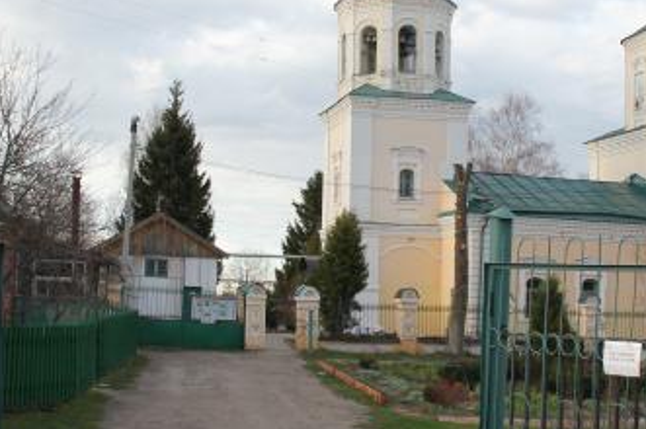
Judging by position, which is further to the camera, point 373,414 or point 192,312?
point 192,312

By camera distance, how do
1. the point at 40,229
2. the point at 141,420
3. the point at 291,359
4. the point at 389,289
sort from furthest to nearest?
the point at 389,289
the point at 291,359
the point at 40,229
the point at 141,420

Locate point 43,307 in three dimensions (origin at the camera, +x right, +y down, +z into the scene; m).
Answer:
(-4.54, 1.52, 18.82)

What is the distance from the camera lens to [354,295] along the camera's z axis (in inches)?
1845

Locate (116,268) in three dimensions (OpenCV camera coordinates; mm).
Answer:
(-6799, 1782, 37950)

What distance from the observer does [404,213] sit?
49.1 m

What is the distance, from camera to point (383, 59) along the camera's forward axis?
4927cm

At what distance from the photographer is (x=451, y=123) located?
4955 cm

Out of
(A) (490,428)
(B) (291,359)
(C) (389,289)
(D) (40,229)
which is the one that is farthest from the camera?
(C) (389,289)

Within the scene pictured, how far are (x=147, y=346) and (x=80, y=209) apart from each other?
19.0 ft

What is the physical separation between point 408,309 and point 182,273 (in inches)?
696

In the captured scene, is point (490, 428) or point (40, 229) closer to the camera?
point (490, 428)

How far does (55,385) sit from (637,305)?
39.2 ft

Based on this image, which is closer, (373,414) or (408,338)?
(373,414)

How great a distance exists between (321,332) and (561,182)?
1360cm

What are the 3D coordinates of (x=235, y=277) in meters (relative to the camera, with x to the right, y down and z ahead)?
(-5.51, 4.02, 72.16)

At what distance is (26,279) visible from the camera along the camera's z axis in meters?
24.9

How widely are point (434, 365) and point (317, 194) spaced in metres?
39.7

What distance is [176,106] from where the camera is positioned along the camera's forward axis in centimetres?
6743

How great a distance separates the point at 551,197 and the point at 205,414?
3167 cm

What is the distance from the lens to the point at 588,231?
45711 millimetres

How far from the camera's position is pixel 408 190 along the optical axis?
49640mm

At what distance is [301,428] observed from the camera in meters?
17.3
